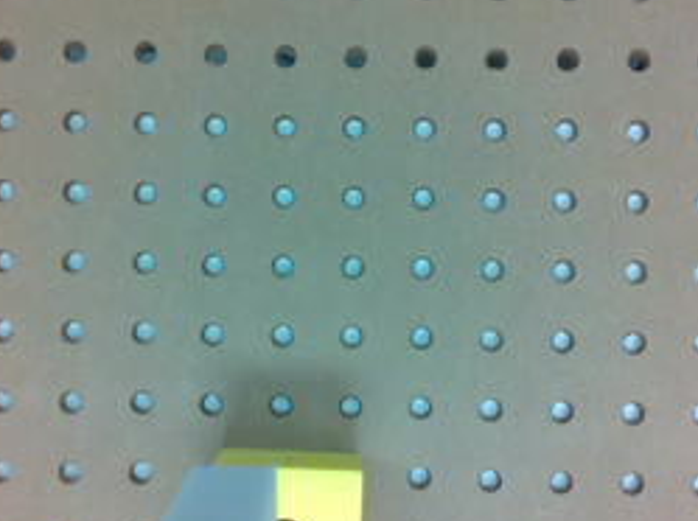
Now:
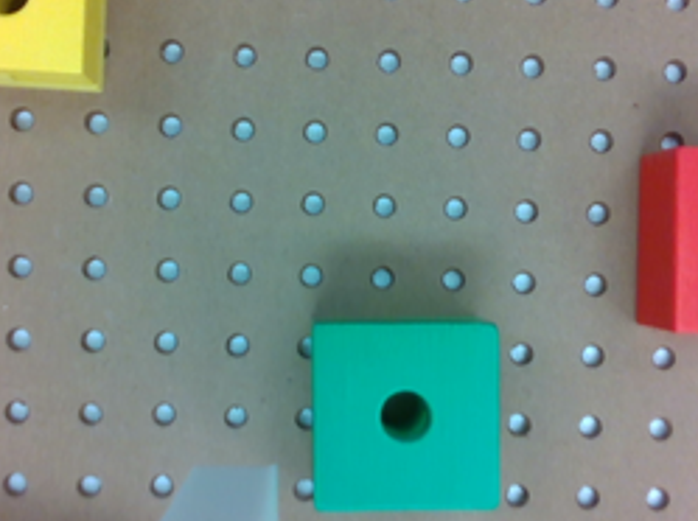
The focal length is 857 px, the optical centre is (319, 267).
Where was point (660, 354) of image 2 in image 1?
out of view
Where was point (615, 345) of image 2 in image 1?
out of view
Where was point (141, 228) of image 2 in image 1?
out of view
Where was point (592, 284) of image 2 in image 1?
out of view
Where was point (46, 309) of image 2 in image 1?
out of view
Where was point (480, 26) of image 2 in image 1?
out of view
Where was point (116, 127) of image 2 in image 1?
out of view
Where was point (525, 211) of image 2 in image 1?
out of view
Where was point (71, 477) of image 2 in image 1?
out of view
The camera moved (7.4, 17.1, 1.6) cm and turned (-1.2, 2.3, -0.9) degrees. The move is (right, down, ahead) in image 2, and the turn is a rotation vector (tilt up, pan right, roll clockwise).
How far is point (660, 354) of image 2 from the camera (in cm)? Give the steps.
In image 1: out of view, so can't triangulate
Estimated depth ≈ 31.3 cm
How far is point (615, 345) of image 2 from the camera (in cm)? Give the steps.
In image 1: out of view, so can't triangulate
Estimated depth ≈ 30.9 cm
